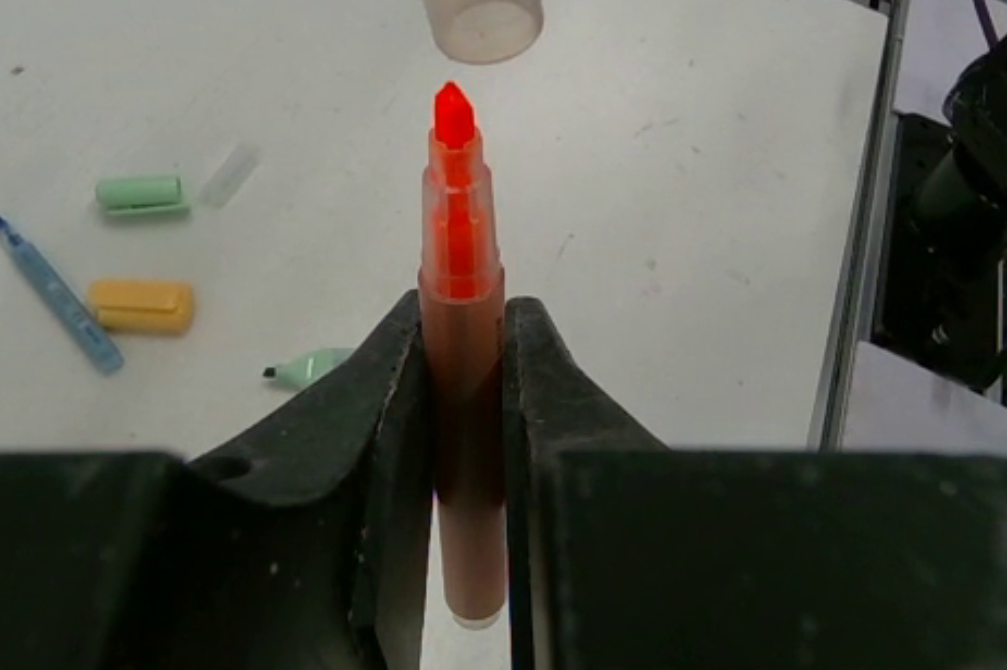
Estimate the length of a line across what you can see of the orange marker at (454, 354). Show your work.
Physical size ≈ 1.0 cm
Endpoints: (427, 354), (501, 354)
Apparent size = 501 − 427 = 74 px
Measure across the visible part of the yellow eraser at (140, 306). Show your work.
Physical size ≈ 4.6 cm
Endpoints: (87, 304), (191, 308)
Apparent size = √((191 − 87)² + (308 − 304)²) = 104 px
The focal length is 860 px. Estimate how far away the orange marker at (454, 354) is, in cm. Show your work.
Distance = focal length × physical size ÷ apparent size = 860 × 1.0 ÷ 74 = 11.6 cm
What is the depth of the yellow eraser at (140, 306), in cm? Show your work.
Distance = focal length × physical size ÷ apparent size = 860 × 4.6 ÷ 104 = 38.0 cm
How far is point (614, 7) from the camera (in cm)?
61.8
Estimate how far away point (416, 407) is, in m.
0.11
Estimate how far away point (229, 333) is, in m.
0.41
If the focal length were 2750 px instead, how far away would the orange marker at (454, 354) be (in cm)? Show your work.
Distance = focal length × physical size ÷ apparent size = 2750 × 1.0 ÷ 74 = 37.2 cm
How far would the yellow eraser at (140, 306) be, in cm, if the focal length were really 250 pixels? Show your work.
Distance = focal length × physical size ÷ apparent size = 250 × 4.6 ÷ 104 = 11.1 cm
